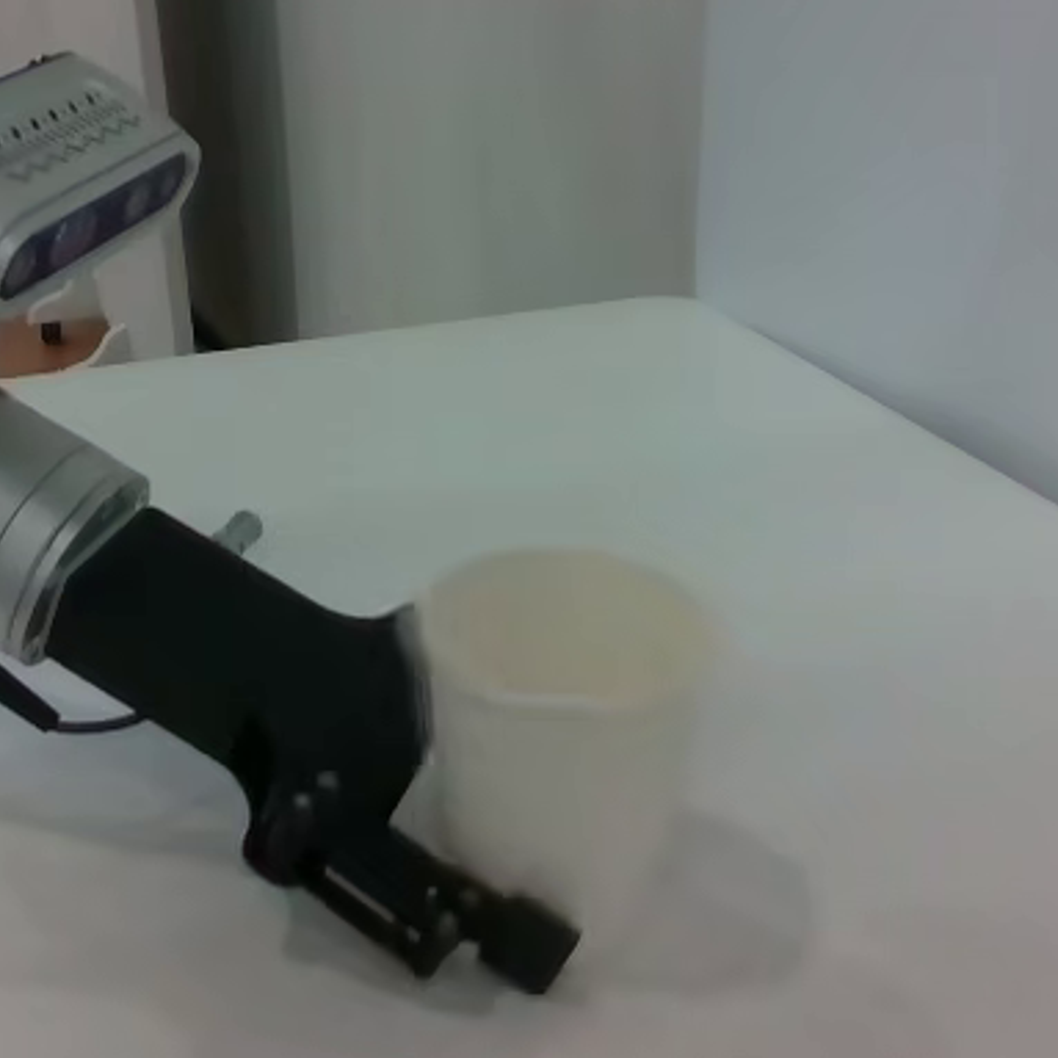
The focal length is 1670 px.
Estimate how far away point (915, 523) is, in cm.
62.5
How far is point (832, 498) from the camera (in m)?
0.643
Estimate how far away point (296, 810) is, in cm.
37.6
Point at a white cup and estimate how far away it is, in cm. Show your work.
Position in the image: (564, 656)
Edges: (552, 551), (599, 957)
Size in the image = √((599 - 552)² + (957 - 551)²) = 409 px
True size ≈ 9.9 cm
Distance = focal length · true size / size in the image = 1670 · 9.9 / 409 = 40.4 cm
